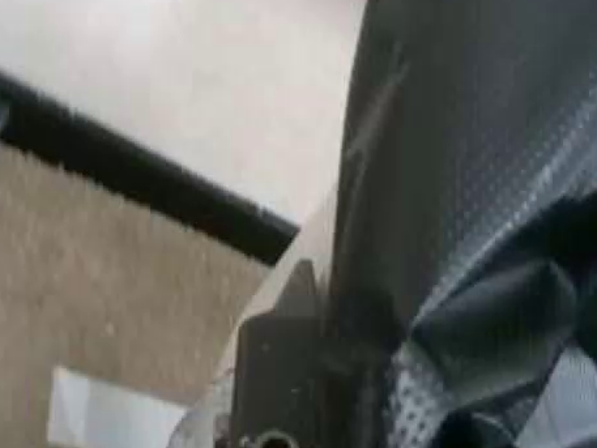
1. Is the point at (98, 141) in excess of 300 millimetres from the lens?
yep
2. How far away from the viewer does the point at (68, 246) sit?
587 millimetres
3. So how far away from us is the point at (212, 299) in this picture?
660 millimetres
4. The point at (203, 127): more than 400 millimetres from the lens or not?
yep
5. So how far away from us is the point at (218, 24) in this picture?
531 millimetres
